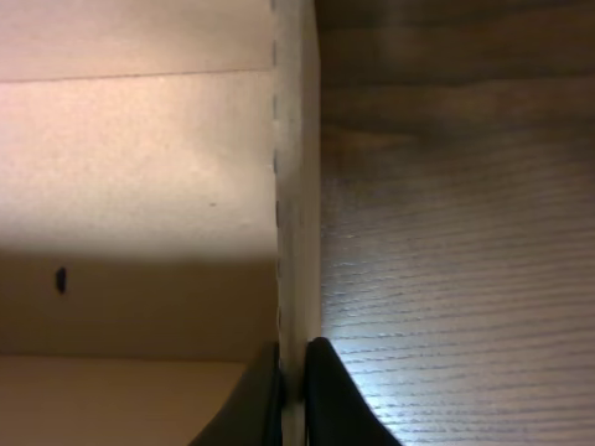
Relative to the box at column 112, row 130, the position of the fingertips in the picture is lower.
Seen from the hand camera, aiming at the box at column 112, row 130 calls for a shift up.
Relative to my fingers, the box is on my left.
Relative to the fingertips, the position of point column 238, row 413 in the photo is lower.
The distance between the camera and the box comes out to 18 cm.
